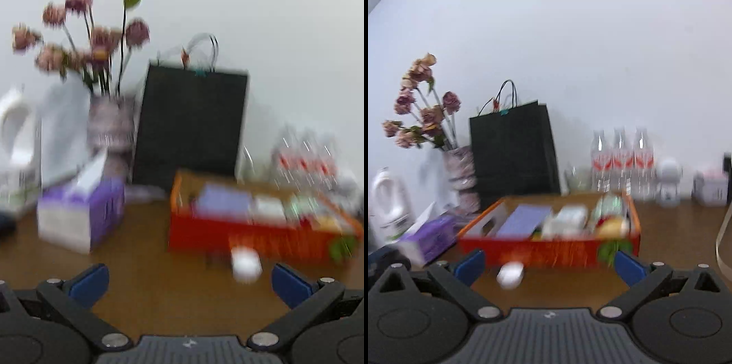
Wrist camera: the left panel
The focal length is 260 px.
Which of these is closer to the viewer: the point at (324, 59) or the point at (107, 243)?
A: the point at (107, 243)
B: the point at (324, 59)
A

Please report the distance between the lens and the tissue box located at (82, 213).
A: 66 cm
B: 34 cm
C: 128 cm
B

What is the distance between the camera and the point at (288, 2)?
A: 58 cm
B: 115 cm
A

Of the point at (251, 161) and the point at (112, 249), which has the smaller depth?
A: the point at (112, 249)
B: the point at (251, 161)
A

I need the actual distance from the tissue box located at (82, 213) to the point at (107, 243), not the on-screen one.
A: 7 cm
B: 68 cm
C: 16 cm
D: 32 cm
A

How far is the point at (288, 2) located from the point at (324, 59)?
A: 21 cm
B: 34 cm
A

